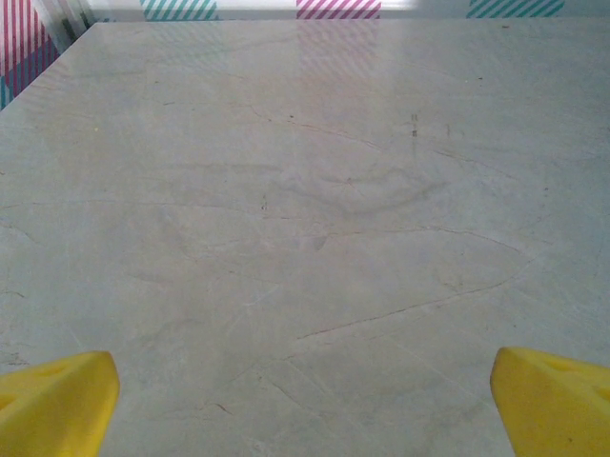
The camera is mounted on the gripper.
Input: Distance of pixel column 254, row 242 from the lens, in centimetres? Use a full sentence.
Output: From where the picture was taken, pixel column 254, row 242 is about 19.4 centimeters away.
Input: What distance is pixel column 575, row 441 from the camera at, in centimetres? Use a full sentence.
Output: From the lens, pixel column 575, row 441 is about 6.7 centimeters away.
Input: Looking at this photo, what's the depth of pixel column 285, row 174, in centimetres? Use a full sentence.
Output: The estimated depth of pixel column 285, row 174 from the camera is 22.7 centimeters.
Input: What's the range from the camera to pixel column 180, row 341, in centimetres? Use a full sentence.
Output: From the look of it, pixel column 180, row 341 is 16.1 centimeters from the camera.
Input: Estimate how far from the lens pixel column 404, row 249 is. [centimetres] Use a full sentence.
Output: Pixel column 404, row 249 lies at roughly 18.6 centimeters from the camera.
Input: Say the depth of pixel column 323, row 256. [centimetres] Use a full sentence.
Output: Pixel column 323, row 256 has a depth from the camera of 18.6 centimeters.
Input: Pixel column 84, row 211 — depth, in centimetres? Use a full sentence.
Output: Relative to the camera, pixel column 84, row 211 sits at a depth of 21.5 centimeters.
